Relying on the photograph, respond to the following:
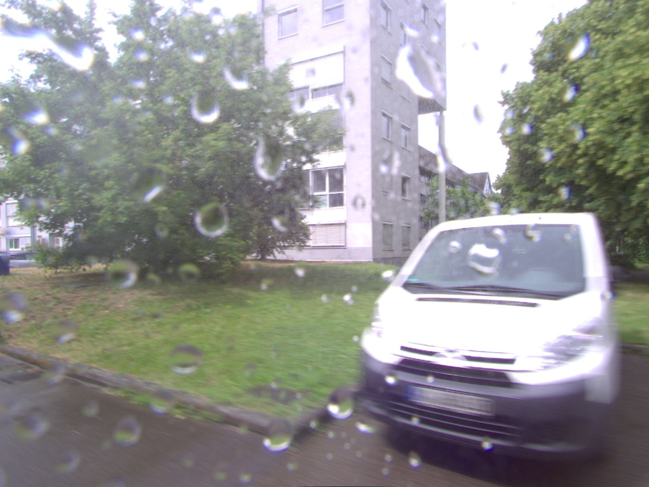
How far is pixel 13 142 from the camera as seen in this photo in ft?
31.9

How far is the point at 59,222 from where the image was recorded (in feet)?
31.5

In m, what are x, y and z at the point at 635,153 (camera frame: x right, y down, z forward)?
(8.17, -2.28, 10.15)

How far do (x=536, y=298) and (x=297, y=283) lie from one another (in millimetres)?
7873

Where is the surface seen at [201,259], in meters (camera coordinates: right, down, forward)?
(-2.99, 0.36, 9.85)

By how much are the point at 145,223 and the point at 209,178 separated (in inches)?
90.6

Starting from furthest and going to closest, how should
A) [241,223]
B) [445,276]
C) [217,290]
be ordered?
[241,223] > [217,290] > [445,276]

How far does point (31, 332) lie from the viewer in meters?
7.06

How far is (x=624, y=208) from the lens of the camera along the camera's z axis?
11922 millimetres

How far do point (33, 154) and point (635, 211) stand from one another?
16317 millimetres

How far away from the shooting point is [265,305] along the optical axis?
8.06 m

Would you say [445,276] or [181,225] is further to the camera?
[181,225]

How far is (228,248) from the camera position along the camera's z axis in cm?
938

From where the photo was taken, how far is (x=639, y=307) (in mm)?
9303

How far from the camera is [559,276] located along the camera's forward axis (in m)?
4.21

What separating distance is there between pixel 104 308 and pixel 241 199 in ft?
13.2

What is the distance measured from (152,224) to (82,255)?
3.35 m

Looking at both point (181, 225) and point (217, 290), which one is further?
point (181, 225)

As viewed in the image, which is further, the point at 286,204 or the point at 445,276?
the point at 286,204

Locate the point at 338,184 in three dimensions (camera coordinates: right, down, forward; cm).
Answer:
(98, -376, 2632)

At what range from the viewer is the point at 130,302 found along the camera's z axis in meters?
8.23

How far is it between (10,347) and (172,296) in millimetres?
2831

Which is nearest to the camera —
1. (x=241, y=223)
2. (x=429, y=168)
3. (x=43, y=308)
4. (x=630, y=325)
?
(x=630, y=325)
